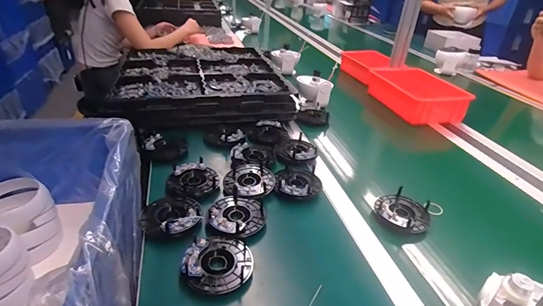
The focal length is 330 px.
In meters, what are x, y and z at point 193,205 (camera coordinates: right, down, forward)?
(-0.139, 0.094, 0.586)

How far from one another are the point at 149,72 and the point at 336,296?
83.9cm

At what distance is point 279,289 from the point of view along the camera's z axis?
0.479 meters

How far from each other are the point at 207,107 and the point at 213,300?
20.63 inches

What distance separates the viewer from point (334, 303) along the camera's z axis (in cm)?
46.1

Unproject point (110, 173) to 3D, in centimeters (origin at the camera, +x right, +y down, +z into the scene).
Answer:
(-23.3, 3.0, 47.4)

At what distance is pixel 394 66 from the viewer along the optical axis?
3.960 feet

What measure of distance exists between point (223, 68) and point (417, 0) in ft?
2.238

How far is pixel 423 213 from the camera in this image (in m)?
0.624

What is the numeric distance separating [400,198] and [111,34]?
139.8 cm

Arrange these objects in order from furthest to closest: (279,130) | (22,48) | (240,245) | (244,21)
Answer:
1. (22,48)
2. (244,21)
3. (279,130)
4. (240,245)

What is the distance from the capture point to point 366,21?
242.9cm

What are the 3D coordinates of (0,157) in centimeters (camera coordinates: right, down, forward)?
(-47.0, 0.8, 56.7)

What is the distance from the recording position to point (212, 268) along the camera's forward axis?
487 mm

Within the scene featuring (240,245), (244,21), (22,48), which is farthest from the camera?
(22,48)

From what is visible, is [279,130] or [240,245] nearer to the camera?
[240,245]

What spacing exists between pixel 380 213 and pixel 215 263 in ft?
1.025

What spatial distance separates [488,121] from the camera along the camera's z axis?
1512mm

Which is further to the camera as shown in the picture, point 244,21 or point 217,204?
point 244,21

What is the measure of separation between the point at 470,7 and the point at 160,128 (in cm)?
188.1

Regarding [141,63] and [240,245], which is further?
[141,63]

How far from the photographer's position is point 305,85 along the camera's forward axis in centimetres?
103.7

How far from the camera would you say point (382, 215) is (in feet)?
1.984
